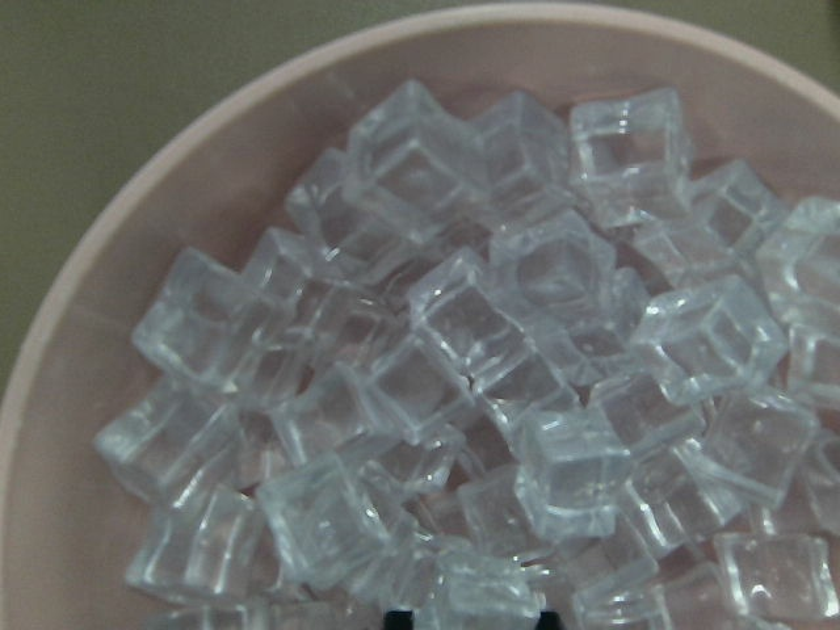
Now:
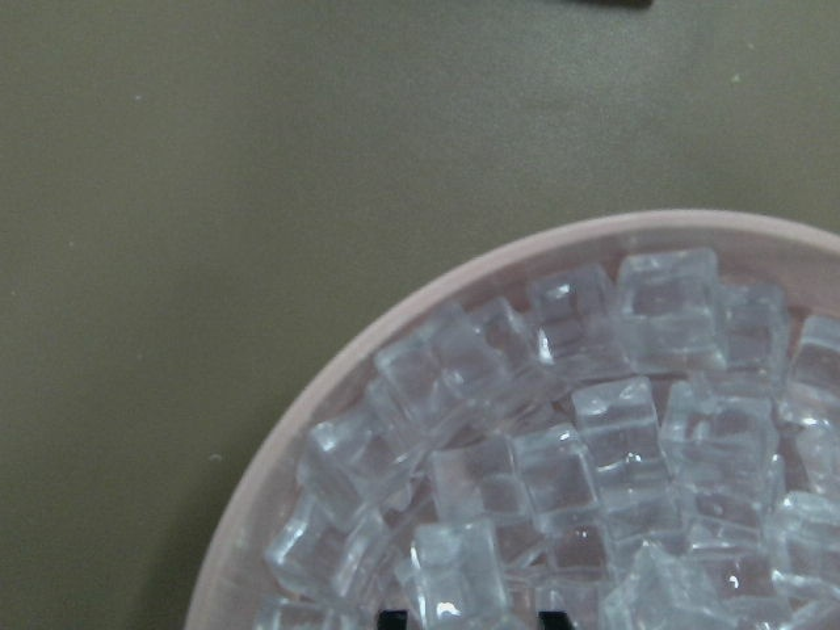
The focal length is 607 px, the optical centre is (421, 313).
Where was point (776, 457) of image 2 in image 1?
[620, 272]
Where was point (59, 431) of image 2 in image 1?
out of view
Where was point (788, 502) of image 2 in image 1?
[651, 311]
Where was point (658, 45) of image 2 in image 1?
out of view
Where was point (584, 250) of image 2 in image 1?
[273, 133]
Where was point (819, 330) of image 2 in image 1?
[589, 118]
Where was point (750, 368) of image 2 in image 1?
[526, 187]
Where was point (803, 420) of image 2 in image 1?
[624, 220]
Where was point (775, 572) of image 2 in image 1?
[663, 387]
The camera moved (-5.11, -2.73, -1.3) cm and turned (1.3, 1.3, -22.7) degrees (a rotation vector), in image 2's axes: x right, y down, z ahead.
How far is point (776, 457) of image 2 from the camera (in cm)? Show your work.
In image 1: (620, 272)
Lens distortion: small
With the camera's turn undone = (620, 272) rotated by (-1.3, -1.3, 22.7) degrees = (603, 362)
Shift in x = 603 - 776 = -173 px
Pixels from centre = 603 - 421 = 182 px
Depth = (focal length × move right - pixels from centre × move ahead) / shift = (607 × (-5.11) - 182 × (-1.3)) / (-173) = (-3101.77 - (-236.6)) / (-173) = -2865.17 / (-173) = 16.6 cm
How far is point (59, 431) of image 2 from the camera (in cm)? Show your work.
In image 1: out of view, so can't triangulate
Estimated depth ≈ 20.3 cm
